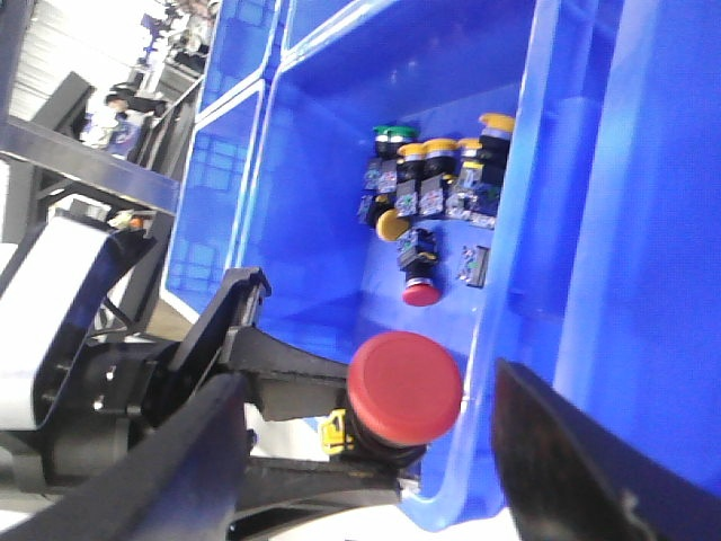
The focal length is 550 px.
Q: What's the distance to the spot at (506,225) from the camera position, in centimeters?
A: It's roughly 26.5 centimeters from the lens.
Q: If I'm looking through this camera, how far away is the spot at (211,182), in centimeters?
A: Maybe 103.6 centimeters.
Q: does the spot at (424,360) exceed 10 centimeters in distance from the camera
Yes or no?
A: Yes
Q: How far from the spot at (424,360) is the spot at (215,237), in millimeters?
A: That's roughly 917 millimeters.
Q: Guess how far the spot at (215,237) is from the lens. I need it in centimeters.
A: The spot at (215,237) sits about 105.1 centimeters away.
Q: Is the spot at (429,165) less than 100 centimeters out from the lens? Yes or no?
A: Yes
